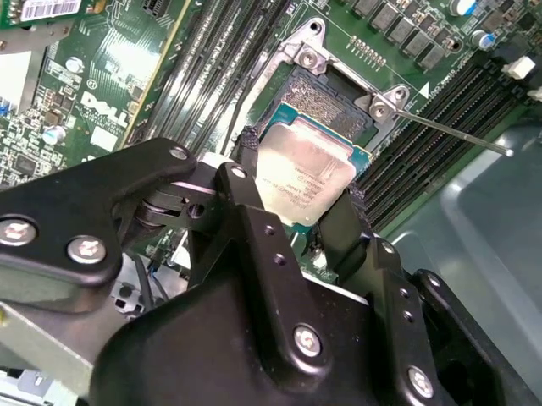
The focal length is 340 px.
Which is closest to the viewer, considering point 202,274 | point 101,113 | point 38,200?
point 38,200

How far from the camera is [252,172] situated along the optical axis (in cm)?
12.1

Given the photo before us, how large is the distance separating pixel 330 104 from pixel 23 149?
0.184 meters

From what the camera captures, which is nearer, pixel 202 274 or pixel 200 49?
pixel 202 274

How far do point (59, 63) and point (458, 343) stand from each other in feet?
0.696

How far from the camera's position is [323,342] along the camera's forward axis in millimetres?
63

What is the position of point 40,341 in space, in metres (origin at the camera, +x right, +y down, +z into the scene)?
(-0.039, 0.024, 0.056)

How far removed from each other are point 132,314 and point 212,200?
0.699 ft

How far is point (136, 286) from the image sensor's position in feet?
0.937

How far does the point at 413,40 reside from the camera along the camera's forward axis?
0.509 feet

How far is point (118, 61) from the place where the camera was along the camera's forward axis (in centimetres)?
17.1

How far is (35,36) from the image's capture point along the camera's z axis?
123 mm

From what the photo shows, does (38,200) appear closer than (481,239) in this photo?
Yes

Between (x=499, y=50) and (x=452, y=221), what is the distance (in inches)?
3.52

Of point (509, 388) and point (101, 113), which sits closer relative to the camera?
point (509, 388)

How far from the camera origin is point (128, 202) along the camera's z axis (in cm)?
8.4

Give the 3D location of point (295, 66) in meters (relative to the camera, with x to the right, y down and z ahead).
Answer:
(0.013, -0.068, 0.168)

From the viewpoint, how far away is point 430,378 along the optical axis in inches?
2.72

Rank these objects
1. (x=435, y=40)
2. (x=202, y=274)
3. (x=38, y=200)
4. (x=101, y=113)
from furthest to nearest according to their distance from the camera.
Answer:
(x=101, y=113) → (x=435, y=40) → (x=202, y=274) → (x=38, y=200)

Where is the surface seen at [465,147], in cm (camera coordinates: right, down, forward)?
(10.9, -3.0, 18.6)

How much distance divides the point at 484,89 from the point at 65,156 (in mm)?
238

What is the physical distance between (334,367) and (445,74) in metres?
0.161

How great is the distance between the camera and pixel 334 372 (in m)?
0.067
